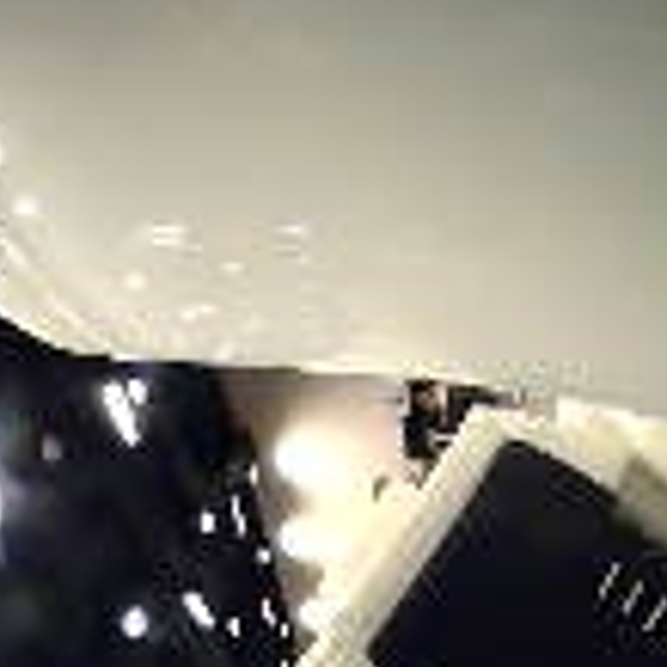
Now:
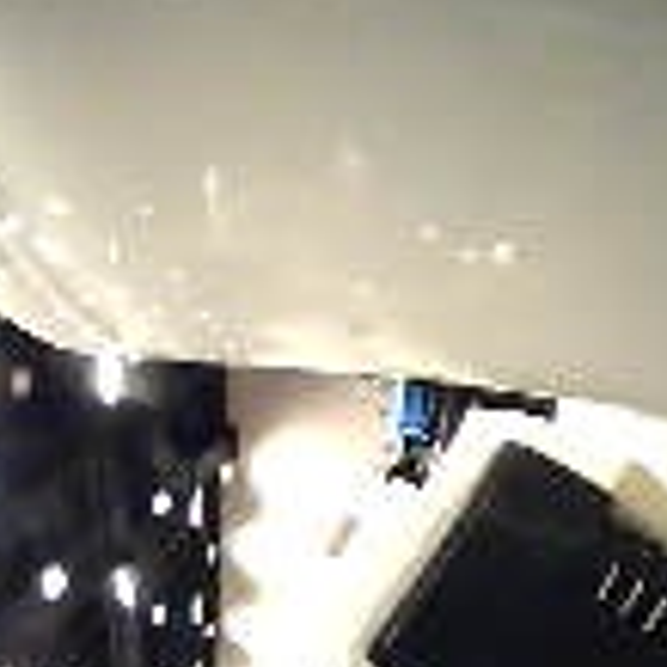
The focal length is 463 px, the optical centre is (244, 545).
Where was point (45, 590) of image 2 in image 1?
[128, 631]
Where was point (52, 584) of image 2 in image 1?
[132, 624]
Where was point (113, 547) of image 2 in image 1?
[175, 576]
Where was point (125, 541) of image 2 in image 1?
[184, 567]
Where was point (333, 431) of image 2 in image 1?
[341, 405]
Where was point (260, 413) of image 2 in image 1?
[266, 402]
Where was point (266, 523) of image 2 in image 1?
[307, 511]
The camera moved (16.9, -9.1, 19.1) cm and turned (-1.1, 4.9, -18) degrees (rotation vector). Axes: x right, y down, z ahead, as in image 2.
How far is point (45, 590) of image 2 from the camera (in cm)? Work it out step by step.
Match in image 1: (128, 631)
Lens distortion: too large to triangulate
Depth by eye ≈ 396.6 cm
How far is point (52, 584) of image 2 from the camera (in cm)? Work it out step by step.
Match in image 1: (132, 624)
Lens distortion: too large to triangulate
Depth by eye ≈ 400.8 cm
